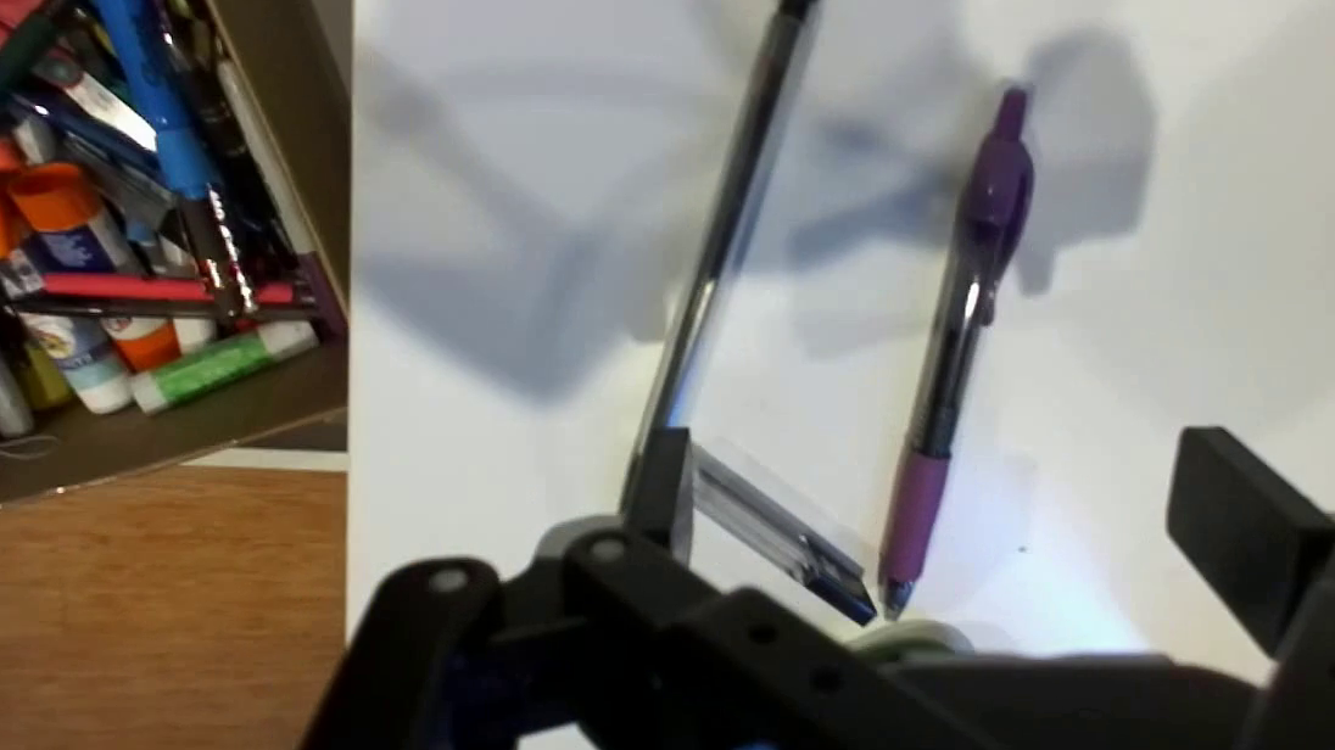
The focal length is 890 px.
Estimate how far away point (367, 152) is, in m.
0.174
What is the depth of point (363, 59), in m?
0.167
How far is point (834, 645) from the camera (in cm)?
9.1
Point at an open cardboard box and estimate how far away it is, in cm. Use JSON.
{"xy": [271, 43], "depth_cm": 36.3}
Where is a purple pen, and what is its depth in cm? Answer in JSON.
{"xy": [995, 195], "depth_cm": 19.5}
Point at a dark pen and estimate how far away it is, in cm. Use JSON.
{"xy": [736, 189], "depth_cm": 18.9}
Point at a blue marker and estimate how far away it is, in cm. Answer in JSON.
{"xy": [139, 67], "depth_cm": 35.3}
